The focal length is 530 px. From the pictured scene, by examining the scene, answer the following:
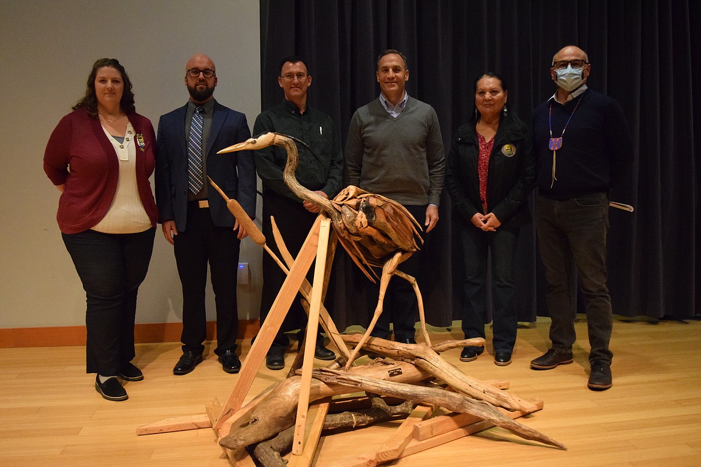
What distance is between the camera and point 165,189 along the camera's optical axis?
3.02 m

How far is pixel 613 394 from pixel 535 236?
57.6 inches

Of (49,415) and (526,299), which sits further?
(526,299)

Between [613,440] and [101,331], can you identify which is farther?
[101,331]

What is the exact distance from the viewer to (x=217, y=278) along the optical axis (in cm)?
312

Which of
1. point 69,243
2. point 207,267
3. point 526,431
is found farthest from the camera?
point 207,267

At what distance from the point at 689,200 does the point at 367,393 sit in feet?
10.3

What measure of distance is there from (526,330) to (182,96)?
115 inches

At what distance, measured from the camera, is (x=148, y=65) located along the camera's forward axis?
139 inches

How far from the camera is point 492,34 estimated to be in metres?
3.84

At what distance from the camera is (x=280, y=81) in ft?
10.3

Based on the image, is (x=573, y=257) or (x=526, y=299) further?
(x=526, y=299)

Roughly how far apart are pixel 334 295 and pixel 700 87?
3.20 meters

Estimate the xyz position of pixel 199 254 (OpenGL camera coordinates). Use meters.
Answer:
(-0.87, -0.12, -3.08)

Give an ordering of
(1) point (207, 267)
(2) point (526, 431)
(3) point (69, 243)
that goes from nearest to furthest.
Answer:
(2) point (526, 431), (3) point (69, 243), (1) point (207, 267)

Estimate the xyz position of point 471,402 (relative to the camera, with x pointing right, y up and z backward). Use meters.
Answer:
(0.50, -0.69, -2.20)

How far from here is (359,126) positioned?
320cm

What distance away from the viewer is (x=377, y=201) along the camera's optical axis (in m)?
2.29

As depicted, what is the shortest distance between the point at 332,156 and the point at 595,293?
5.43 ft

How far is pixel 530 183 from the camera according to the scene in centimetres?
308

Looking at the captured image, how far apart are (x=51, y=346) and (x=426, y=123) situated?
2842 mm

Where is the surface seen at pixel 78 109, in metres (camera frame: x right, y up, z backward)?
(-1.39, 0.63, -2.74)

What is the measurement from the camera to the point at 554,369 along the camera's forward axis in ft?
9.98
